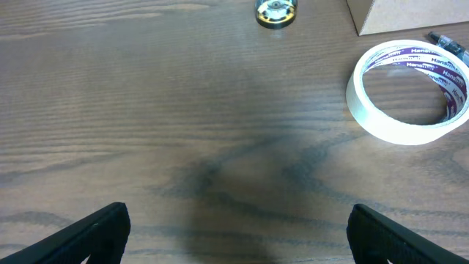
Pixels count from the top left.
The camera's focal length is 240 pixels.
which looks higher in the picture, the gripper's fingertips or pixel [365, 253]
the gripper's fingertips
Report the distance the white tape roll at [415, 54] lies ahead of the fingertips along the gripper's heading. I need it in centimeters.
around 14.7 centimeters
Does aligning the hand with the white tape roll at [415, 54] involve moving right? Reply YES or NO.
YES
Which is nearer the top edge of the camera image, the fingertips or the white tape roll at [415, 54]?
the white tape roll at [415, 54]
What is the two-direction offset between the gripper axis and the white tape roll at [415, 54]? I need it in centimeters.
15.9 centimeters to the right; 4.2 centimeters up
